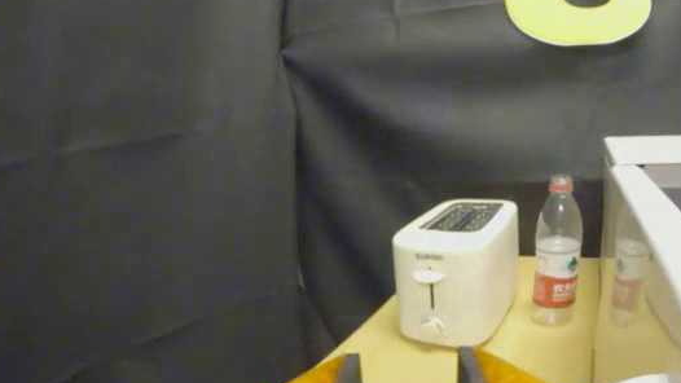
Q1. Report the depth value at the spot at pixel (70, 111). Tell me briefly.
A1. 55.1cm.

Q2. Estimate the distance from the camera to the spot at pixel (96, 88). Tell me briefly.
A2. Looks like 58.3cm.

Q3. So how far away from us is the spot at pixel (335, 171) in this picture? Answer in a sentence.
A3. The camera is 95.0cm from the spot at pixel (335, 171).

